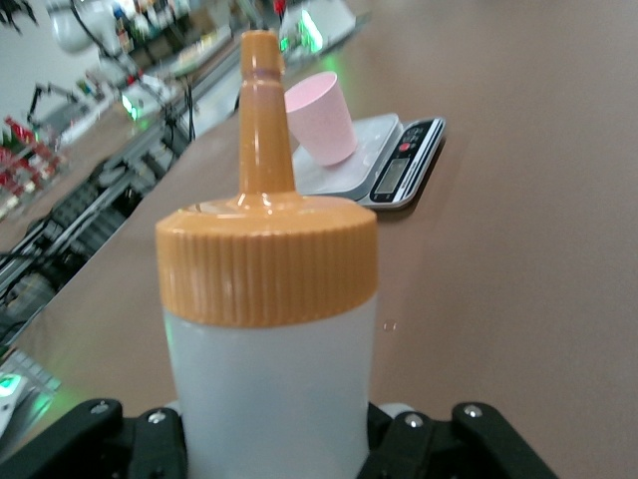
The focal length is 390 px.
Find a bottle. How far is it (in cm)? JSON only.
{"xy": [270, 330], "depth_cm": 7.2}
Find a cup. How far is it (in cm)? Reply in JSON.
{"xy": [321, 119], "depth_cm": 40.7}
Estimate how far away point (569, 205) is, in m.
0.31
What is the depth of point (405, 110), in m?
0.55
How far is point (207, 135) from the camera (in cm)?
92.8
